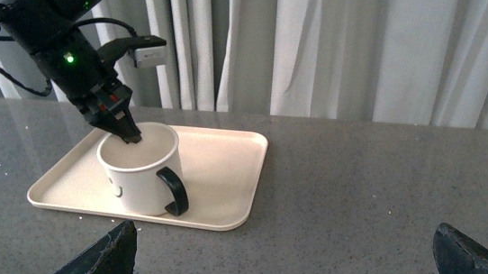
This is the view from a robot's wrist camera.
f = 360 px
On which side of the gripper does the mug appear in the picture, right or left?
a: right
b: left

b

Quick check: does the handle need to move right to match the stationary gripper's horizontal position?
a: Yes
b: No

a

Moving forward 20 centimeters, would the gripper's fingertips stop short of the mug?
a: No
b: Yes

b

